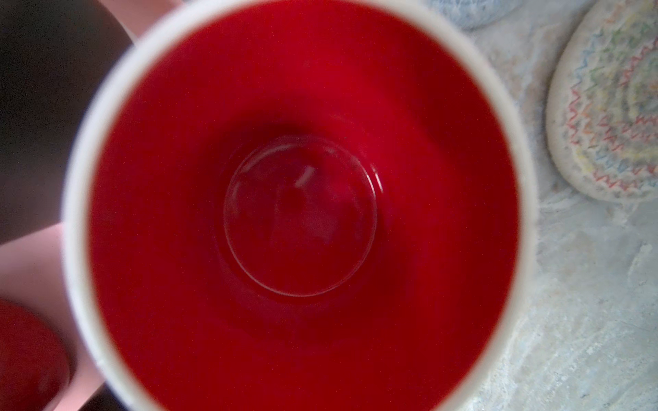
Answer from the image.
The point at column 575, row 198 is at a depth of 0.14 meters.
Along the camera's viewing axis, the point at column 547, row 133 is 0.12 meters out.
The point at column 81, row 373 appears at a camera distance of 0.15 meters.
In the comparison between the point at column 561, row 36 and the point at column 335, row 383, the closer to the camera is the point at column 335, row 383.
